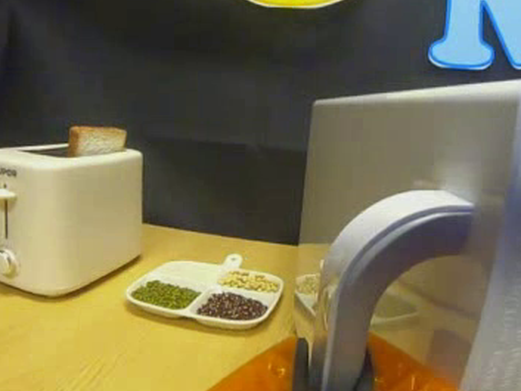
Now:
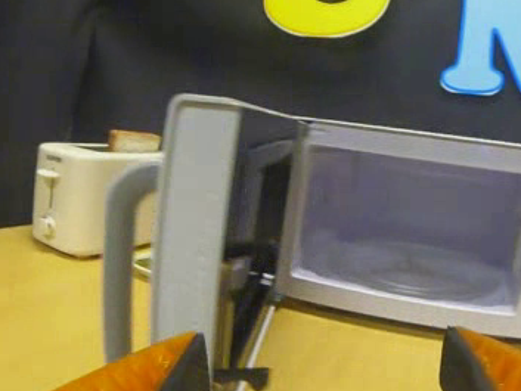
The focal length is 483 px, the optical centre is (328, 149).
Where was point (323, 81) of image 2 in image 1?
[294, 57]
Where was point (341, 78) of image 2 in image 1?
[312, 53]
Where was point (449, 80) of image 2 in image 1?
[437, 54]
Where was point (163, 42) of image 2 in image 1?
[99, 18]
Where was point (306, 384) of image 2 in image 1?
out of view
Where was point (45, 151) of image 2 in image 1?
out of view
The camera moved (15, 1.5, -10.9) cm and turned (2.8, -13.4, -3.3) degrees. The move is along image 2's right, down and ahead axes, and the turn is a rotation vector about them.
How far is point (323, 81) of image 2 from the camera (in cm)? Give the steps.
In image 1: (294, 57)
Lens distortion: too large to triangulate
Depth ≈ 89.3 cm
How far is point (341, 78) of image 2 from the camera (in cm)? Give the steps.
In image 1: (312, 53)
Lens distortion: too large to triangulate
Depth ≈ 88.1 cm
